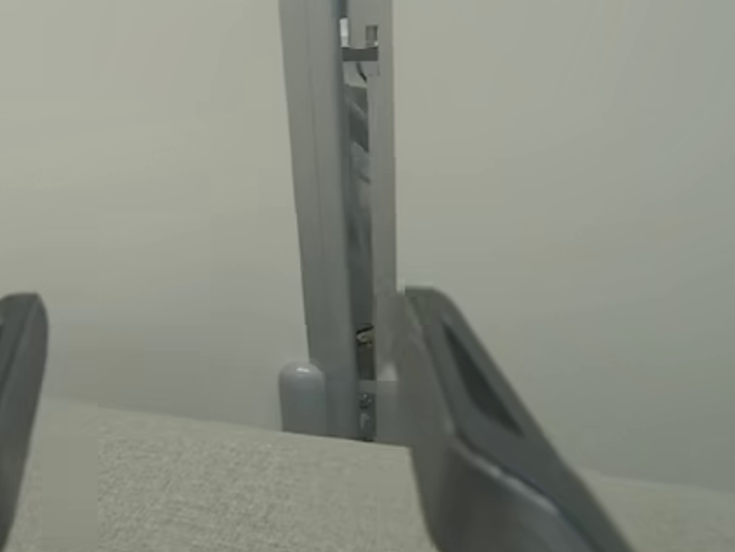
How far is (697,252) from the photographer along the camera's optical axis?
0.576 meters

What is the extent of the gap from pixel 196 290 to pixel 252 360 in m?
0.072

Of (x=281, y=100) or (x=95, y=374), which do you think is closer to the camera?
(x=281, y=100)

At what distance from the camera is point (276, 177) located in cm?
61.4

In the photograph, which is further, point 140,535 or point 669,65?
point 669,65

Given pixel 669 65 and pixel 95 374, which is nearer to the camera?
pixel 669 65

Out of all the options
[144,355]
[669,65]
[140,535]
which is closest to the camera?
[140,535]

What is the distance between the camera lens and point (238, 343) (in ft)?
2.237

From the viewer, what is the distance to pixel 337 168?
2.000 ft

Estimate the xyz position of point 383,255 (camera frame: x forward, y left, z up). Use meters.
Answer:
(0.634, -0.009, 0.015)

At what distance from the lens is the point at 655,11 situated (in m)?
0.520

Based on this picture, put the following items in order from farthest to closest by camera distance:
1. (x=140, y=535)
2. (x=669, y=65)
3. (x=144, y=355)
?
(x=144, y=355)
(x=669, y=65)
(x=140, y=535)

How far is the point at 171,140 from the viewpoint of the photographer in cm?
61.8

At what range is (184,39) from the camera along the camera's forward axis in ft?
1.911

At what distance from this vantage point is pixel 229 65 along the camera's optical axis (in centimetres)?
58.4

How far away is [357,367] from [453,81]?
237mm

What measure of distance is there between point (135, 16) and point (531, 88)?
27.1cm

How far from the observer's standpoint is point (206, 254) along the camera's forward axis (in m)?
0.654

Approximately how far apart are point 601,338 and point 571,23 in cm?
21.1

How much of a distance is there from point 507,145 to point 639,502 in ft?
0.895

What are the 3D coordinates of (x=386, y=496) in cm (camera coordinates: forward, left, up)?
(35.5, -0.6, -8.8)

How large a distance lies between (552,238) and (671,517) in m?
0.272

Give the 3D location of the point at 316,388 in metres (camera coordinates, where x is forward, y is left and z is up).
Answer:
(0.682, 0.042, -0.088)
